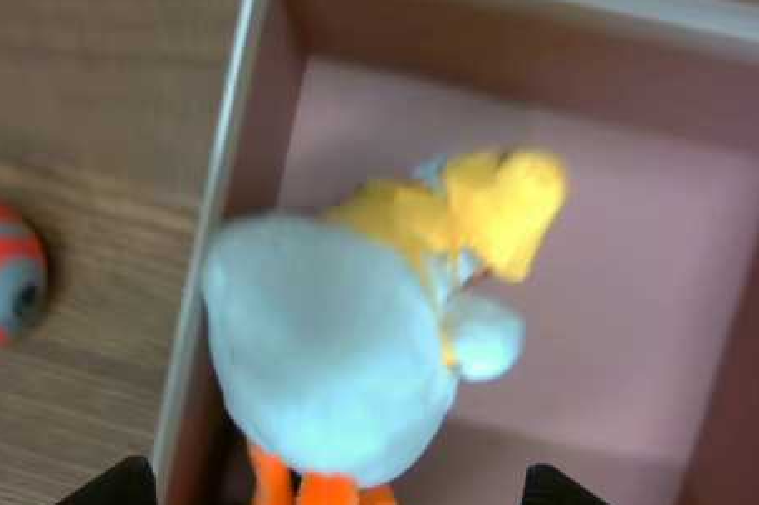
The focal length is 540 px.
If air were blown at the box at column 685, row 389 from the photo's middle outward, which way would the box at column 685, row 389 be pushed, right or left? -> right
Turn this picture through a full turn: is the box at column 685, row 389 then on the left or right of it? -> right
